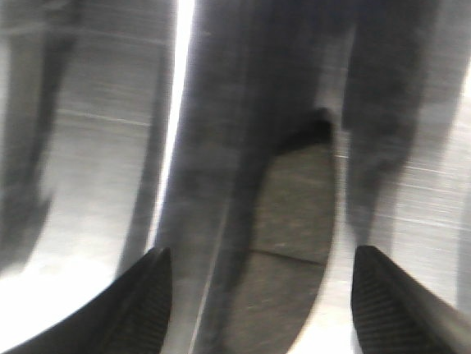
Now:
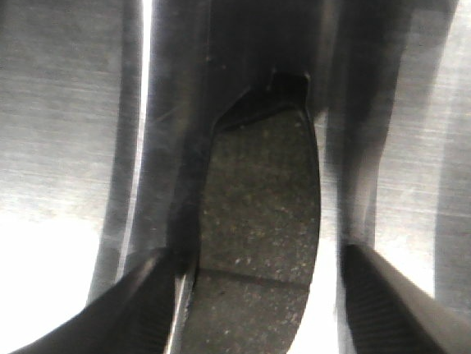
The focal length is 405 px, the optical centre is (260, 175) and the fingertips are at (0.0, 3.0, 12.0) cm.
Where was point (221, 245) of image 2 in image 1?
[269, 232]
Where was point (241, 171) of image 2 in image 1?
[288, 181]
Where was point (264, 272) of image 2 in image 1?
[301, 254]
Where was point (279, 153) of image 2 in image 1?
[316, 170]
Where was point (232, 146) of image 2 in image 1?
[283, 164]
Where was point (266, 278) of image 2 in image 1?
[302, 258]
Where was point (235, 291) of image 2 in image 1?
[278, 266]
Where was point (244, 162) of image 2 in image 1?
[290, 174]
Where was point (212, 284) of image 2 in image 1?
[260, 262]
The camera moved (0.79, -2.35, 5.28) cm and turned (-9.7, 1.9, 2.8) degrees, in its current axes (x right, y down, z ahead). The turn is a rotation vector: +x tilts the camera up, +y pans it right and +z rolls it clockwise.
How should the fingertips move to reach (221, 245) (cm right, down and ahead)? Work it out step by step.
Match in image 1: (269, 232)
Lens distortion: small
Corrected for the turn = (269, 232) rotated by (9.7, -1.9, -2.8) degrees = (257, 163)
Disparity in y = 163 - 245 = -82 px
Pixels from centre = 163 - 175 = -12 px
Depth = (focal length * move down - pixels from centre * move ahead) / disparity = (405 * (-2.35) - (-12) * 5.28) / (-82) = (-951.75 - (-63.36)) / (-82) = -888.39 / (-82) = 10.8 cm
Right of the camera = (x - centre x) * depth / focal length = (221 - 260) * 10.8 / 405 = -1.0 cm
Down from the camera = (y - centre y) * depth / focal length = (245 - 175) * 10.8 / 405 = 1.9 cm
From the fingertips = (right, down, depth) - fingertips = (-1.0, 1.9, 10.8) - (0.0, 3.0, 12.0) = (-1.0, -1.1, -1.2) cm
Would the fingertips close on that exact spot? maybe
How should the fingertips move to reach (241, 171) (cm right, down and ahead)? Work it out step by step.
Match in image 1: (288, 181)
Lens distortion: small
Corrected for the turn = (288, 181) rotated by (9.7, -1.9, -2.8) degrees = (273, 111)
Disparity in y = 111 - 171 = -60 px
Pixels from centre = 111 - 175 = -64 px
Depth = (focal length * move down - pixels from centre * move ahead) / disparity = (405 * (-2.35) - (-64) * 5.28) / (-60) = (-951.75 - (-337.92)) / (-60) = -613.83 / (-60) = 10.2 cm
Right of the camera = (x - centre x) * depth / focal length = (241 - 260) * 10.2 / 405 = -0.5 cm
Down from the camera = (y - centre y) * depth / focal length = (171 - 175) * 10.2 / 405 = -0.1 cm
From the fingertips = (right, down, depth) - fingertips = (-0.5, -0.1, 10.2) - (0.0, 3.0, 12.0) = (-0.5, -3.1, -1.8) cm
Would the fingertips close on that exact spot? no
